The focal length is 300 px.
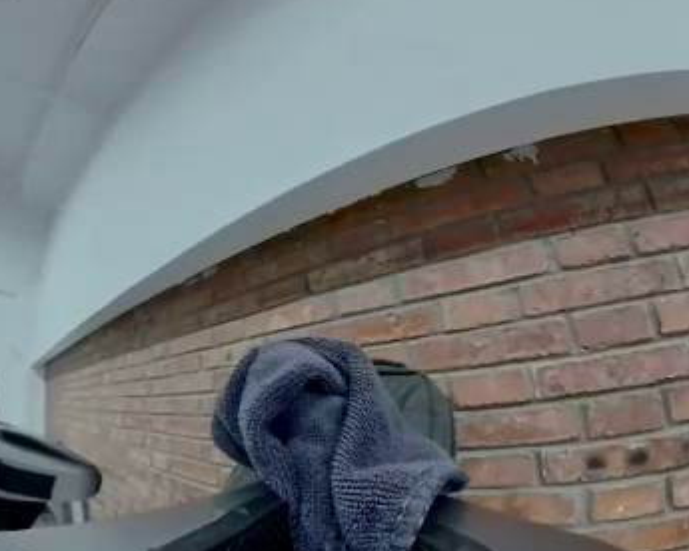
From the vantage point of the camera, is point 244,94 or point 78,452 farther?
point 78,452

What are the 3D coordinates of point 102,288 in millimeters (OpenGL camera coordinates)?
(-845, -14, -886)

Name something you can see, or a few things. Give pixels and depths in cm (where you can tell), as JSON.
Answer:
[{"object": "backpack", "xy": [426, 406], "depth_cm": 32.8}, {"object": "cloth", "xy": [330, 478]}]

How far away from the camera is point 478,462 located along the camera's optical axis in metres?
0.359

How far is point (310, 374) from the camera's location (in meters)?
0.094

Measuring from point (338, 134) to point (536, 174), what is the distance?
0.317 meters

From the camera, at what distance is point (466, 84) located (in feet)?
1.258

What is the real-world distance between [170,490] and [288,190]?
879mm

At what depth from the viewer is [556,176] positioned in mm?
428

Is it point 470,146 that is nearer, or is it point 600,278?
point 600,278

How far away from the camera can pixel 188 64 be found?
2.918ft

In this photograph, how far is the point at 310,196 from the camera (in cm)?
52.4

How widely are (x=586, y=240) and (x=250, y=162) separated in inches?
22.92

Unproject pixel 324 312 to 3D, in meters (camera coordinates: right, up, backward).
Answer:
(-0.037, -0.069, -0.569)

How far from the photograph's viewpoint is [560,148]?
1.424 ft

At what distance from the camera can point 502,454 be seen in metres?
0.348

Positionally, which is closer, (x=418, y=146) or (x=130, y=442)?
(x=418, y=146)

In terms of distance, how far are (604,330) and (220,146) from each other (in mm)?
785
